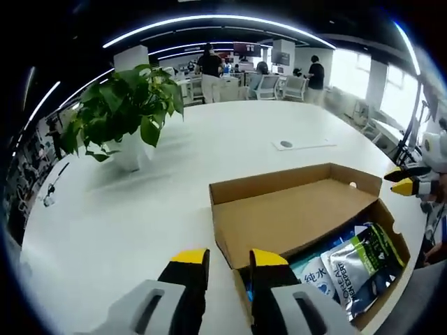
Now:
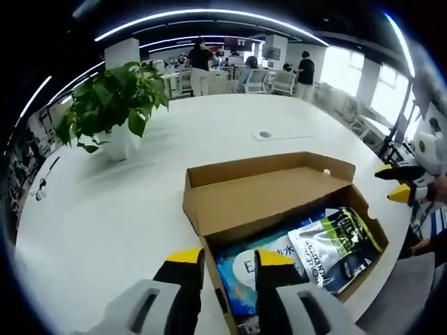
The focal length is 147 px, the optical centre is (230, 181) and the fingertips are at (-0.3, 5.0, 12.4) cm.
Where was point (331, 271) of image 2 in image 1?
[360, 291]
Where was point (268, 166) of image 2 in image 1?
[294, 180]
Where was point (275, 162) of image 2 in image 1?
[301, 175]
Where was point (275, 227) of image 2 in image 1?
[308, 250]
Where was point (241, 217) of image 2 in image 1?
[272, 239]
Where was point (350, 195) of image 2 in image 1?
[377, 210]
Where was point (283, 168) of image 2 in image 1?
[308, 181]
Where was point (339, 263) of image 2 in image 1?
[367, 282]
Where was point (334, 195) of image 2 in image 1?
[363, 211]
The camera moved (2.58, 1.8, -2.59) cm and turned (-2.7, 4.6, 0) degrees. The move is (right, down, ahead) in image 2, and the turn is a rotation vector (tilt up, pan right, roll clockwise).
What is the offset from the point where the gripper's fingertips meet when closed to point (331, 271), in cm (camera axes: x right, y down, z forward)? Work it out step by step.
Match in image 1: (360, 291)
Lens distortion: too large to triangulate
Depth ≈ 13.7 cm
Right of the camera ≈ 13.8 cm
Down from the camera ≈ 12.2 cm
From the fingertips = (right, down, depth) - fingertips = (13.8, 12.2, 13.7) - (-0.3, 5.0, 12.4) = (14.1, 7.2, 1.3) cm
If I closed now, would that point be between the fingertips? no
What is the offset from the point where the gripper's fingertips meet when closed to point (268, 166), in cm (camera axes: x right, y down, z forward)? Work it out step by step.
Match in image 1: (294, 180)
Lens distortion: too large to triangulate
Depth ≈ 32.6 cm
Right of the camera ≈ 8.7 cm
Down from the camera ≈ -3.5 cm
From the fingertips = (right, down, depth) - fingertips = (8.7, -3.5, 32.6) - (-0.3, 5.0, 12.4) = (9.0, -8.5, 20.2) cm
If I closed now, would that point be between the fingertips? no
